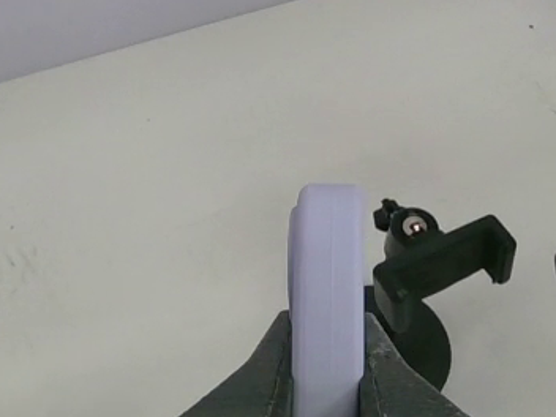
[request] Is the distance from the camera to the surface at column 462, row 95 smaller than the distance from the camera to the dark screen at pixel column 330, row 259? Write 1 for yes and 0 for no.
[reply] 0
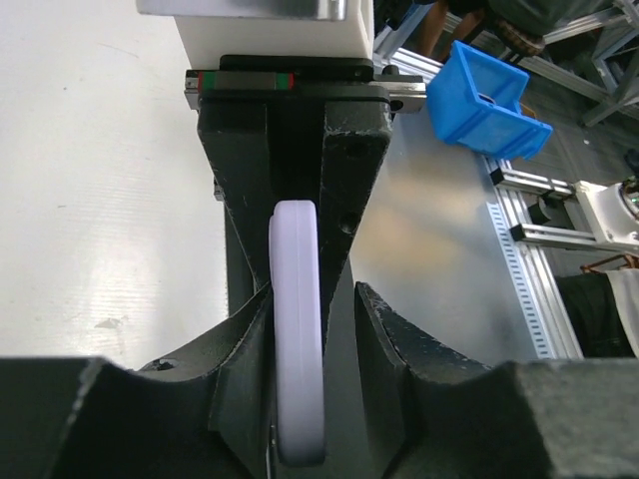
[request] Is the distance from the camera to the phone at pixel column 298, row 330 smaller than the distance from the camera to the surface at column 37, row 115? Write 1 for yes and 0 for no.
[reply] 1
